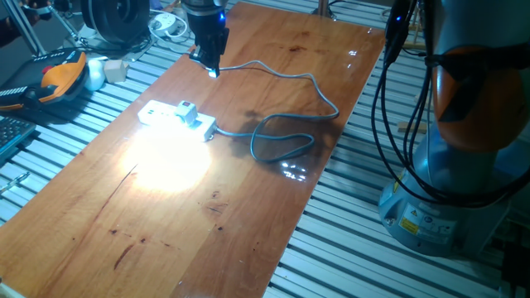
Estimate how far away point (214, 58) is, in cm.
81.6
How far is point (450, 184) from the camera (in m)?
0.652
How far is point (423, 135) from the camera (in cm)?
70.1
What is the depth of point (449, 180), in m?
0.653
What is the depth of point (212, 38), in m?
0.791
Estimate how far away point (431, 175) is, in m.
0.668
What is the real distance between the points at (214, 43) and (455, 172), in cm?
52.1
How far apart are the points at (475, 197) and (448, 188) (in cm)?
4.8
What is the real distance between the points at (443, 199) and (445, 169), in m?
0.053
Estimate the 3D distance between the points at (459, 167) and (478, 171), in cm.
3.0
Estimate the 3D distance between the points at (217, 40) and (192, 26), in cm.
7.1
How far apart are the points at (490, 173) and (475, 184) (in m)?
0.031
